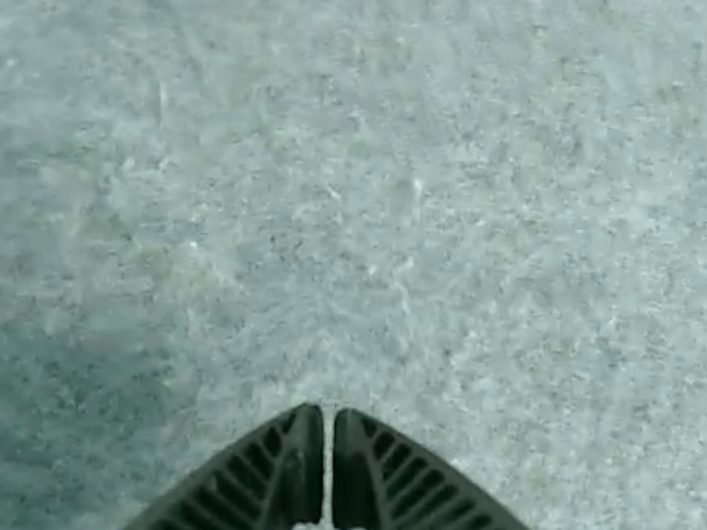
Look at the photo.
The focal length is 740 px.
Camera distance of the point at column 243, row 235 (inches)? 9
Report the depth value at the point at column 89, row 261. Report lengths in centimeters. 22
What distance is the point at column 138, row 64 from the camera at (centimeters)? 26
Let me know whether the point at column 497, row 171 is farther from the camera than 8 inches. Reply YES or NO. YES.
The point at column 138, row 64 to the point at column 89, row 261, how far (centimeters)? 8
